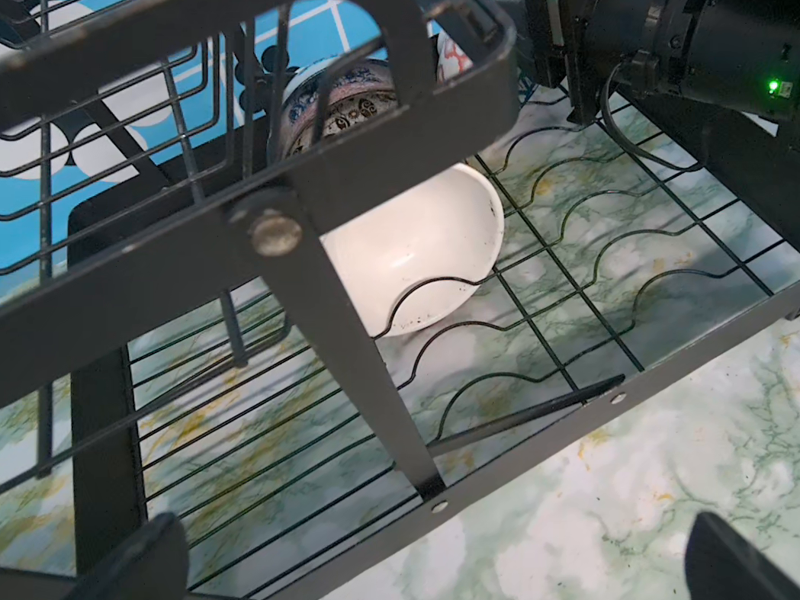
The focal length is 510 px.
Measured at the fingertips, my distance to the dish rack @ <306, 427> is 243 millimetres.
The range from the camera to the white bowl @ <443, 249> is 338 millimetres.
